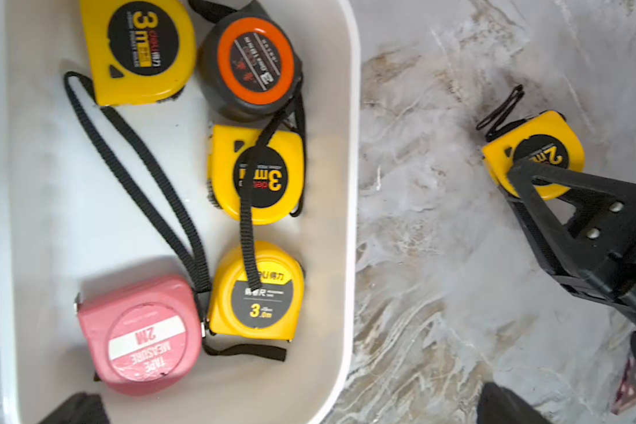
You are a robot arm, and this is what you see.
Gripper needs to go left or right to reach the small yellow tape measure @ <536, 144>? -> Right.
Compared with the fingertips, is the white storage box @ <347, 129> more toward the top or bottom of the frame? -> Top.
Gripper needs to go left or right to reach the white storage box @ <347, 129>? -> Right.
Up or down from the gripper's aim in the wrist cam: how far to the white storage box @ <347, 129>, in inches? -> 0.8 inches up.
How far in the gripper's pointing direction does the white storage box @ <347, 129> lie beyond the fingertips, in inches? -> 5.5 inches.
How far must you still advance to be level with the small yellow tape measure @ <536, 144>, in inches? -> 8.3 inches.
